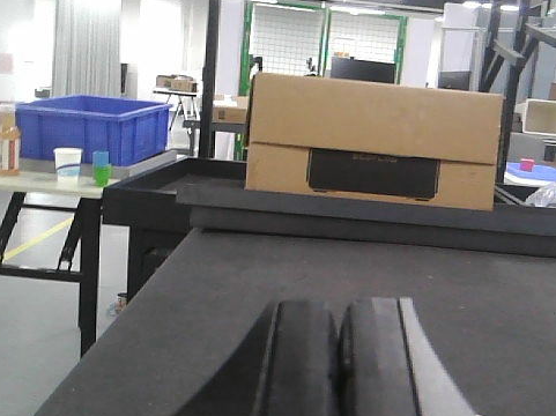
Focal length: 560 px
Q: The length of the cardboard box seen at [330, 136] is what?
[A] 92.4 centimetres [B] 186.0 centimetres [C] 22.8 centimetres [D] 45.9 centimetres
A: D
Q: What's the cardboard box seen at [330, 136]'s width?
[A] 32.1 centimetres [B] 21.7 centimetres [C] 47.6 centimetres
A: B
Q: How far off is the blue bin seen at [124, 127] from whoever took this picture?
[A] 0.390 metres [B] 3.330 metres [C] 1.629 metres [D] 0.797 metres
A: C
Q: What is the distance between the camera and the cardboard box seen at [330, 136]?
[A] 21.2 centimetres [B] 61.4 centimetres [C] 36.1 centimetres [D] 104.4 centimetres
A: D
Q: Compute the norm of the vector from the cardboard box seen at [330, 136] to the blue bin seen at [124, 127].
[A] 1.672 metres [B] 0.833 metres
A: B
